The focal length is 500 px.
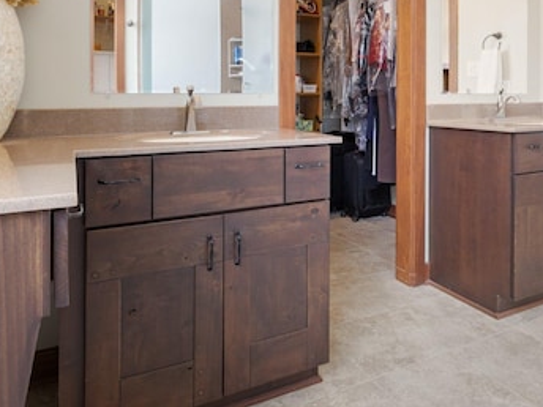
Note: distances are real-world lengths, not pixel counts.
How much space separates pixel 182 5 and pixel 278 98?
1.84 feet

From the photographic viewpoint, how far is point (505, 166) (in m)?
2.18

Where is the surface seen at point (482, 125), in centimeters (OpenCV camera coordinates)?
(105, -39, 234)

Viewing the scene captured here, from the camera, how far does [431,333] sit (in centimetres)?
220

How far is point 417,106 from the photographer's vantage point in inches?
104

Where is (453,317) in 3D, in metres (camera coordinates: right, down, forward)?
(0.88, 0.55, 2.35)

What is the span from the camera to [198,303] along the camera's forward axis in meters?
1.57

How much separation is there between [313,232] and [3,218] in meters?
1.10

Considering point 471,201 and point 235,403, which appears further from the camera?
point 471,201

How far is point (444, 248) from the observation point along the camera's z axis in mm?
2645

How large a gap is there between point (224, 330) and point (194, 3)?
4.44ft

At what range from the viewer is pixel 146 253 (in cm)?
149

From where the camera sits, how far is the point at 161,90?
204 centimetres

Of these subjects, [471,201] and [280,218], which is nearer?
[280,218]

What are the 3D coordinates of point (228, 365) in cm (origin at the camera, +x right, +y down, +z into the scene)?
(-13, 51, 164)

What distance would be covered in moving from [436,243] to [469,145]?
61cm

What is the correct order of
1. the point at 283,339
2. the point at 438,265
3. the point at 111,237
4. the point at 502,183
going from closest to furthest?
the point at 111,237
the point at 283,339
the point at 502,183
the point at 438,265

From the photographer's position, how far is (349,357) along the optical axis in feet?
6.66

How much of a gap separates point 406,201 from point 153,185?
1690mm

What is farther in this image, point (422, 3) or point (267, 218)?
point (422, 3)

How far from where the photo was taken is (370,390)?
1.80 meters

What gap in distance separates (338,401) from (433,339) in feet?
2.04

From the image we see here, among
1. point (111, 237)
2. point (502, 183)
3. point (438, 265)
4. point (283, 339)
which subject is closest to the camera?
point (111, 237)
